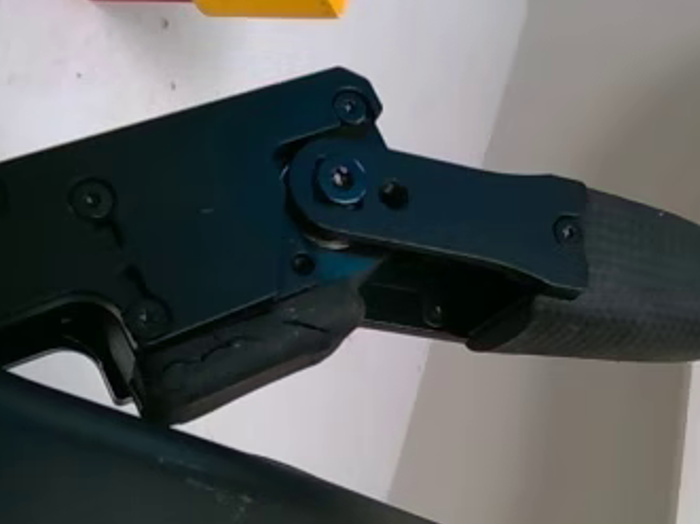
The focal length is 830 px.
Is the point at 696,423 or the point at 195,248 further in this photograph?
the point at 696,423

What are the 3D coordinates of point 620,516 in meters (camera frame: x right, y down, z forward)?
(0.293, 0.276, 0.866)

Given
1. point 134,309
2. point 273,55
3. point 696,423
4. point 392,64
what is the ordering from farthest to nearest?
1. point 696,423
2. point 392,64
3. point 273,55
4. point 134,309

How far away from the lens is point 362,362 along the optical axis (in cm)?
63.1

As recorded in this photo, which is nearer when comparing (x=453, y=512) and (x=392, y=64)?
(x=392, y=64)

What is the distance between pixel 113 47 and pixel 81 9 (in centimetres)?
2.1

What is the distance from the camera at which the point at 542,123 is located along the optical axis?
1.201m

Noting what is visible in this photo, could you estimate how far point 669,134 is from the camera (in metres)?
1.145

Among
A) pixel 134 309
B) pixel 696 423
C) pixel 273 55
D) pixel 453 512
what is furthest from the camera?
pixel 453 512

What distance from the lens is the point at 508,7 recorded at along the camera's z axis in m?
0.921

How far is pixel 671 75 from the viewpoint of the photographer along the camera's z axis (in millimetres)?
1194

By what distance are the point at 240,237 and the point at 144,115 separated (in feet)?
0.926

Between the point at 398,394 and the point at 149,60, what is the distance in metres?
0.445

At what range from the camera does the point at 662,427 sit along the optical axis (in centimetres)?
90.8

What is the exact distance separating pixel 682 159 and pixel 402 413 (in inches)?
24.23

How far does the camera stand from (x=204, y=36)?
0.384 m

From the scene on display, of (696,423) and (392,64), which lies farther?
(696,423)

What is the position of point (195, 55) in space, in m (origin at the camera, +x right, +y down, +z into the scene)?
(-0.068, -0.090, 0.379)

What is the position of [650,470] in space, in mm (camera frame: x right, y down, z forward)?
(332, 230, 886)

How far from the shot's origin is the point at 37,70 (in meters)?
0.296

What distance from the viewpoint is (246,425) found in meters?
0.465

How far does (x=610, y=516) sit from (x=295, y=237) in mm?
877

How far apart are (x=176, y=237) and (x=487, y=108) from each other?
839 millimetres
